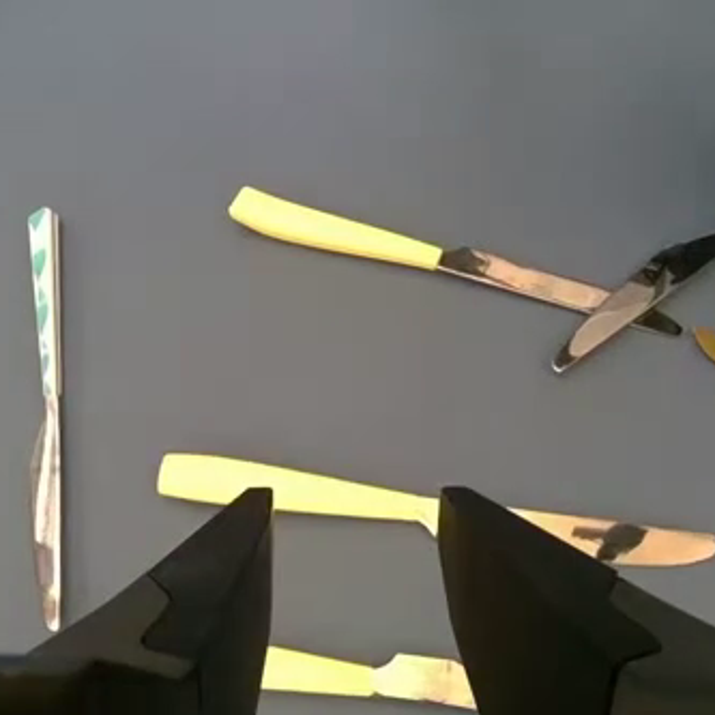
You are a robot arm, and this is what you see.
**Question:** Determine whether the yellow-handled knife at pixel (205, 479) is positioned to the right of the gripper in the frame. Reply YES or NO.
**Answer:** NO

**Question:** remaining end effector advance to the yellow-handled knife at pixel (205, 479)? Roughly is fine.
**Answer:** approximately 0.16 m

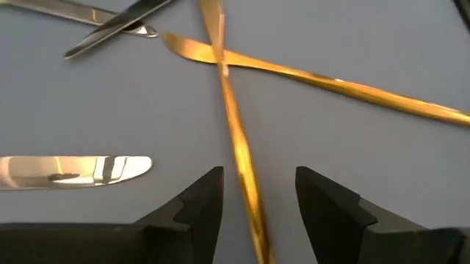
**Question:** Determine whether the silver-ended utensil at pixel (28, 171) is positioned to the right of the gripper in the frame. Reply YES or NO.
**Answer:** NO

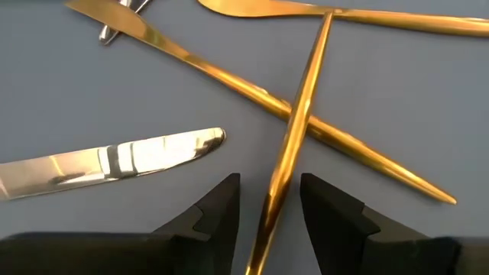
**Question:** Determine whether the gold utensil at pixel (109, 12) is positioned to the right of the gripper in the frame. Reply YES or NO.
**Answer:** NO

